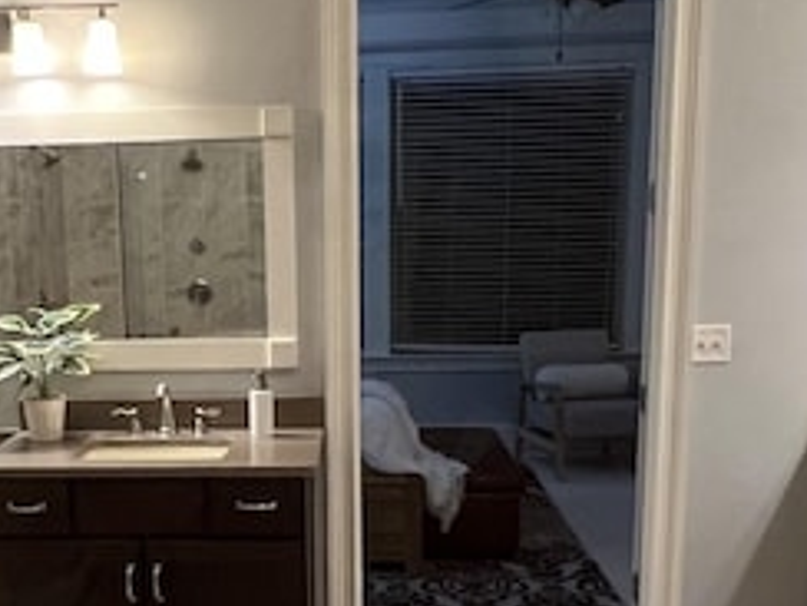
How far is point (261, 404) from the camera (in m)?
3.40
